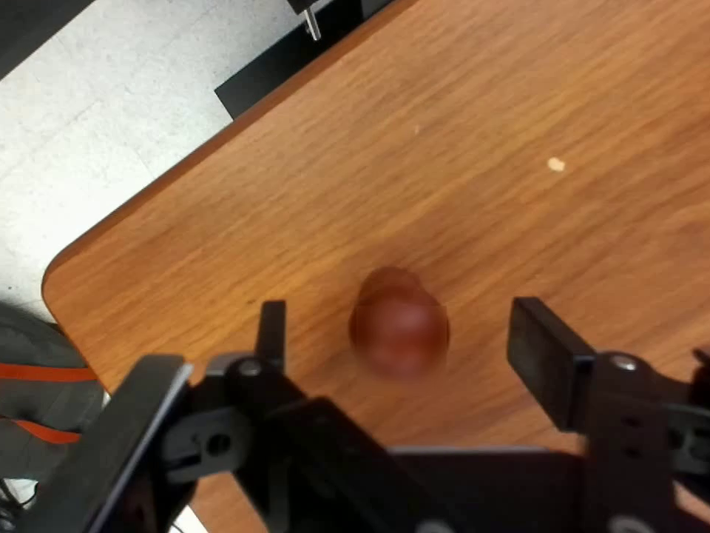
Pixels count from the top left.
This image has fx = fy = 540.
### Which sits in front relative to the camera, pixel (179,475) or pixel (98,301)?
pixel (179,475)

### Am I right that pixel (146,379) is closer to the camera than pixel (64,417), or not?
yes

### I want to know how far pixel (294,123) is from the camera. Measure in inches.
7.5 inches

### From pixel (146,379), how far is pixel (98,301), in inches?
4.4 inches

